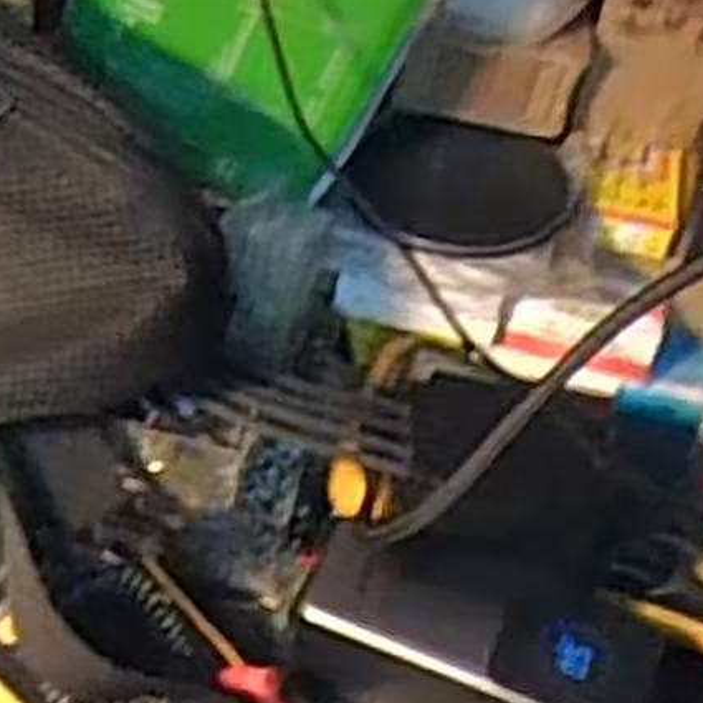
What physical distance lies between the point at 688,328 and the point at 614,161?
87mm

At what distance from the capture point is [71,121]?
41.6 cm

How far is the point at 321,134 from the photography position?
0.54 m

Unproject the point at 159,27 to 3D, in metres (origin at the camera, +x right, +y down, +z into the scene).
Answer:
(-0.074, -0.125, 0.504)

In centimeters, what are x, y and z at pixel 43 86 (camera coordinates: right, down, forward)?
(-9.9, -8.5, 41.8)

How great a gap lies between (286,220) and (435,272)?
0.246 feet

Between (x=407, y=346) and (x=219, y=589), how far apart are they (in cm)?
14.0

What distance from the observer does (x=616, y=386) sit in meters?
0.64

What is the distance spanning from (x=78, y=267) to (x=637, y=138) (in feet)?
1.08

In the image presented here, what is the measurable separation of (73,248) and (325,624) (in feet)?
0.59

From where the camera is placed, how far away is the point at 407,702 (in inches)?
21.04

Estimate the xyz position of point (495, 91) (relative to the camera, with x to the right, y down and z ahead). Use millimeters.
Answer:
(64, -118, 606)

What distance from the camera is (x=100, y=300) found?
42.4 cm

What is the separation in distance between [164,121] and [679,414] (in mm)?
277

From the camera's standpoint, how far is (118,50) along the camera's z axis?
20.25 inches

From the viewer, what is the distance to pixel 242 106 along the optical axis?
0.53 m

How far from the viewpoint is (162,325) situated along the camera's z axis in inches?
16.92

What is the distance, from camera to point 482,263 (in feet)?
1.92
